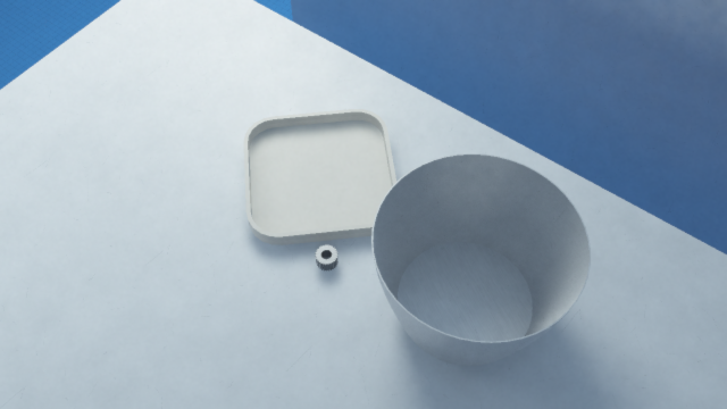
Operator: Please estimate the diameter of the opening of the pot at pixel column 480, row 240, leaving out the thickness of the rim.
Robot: 234 mm
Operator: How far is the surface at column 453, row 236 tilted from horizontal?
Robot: 72 deg
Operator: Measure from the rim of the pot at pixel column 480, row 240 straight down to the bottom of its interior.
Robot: 149 mm
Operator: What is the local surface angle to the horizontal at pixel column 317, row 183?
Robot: 0 deg
